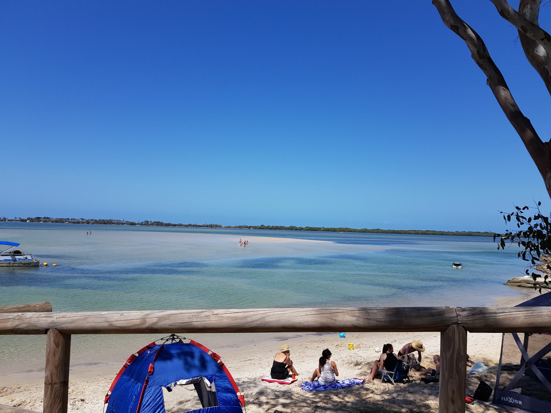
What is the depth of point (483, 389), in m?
5.070
